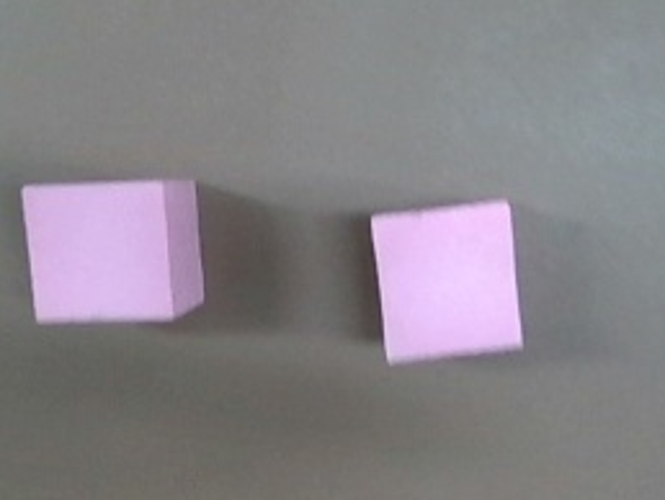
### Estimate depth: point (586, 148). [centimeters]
47.3 cm

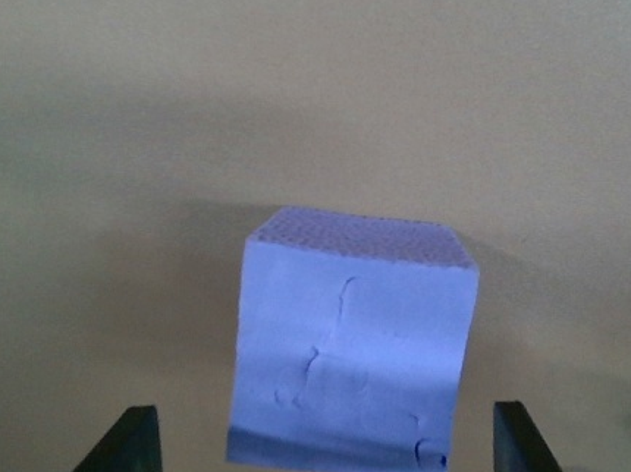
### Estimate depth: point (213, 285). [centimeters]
21.5 cm

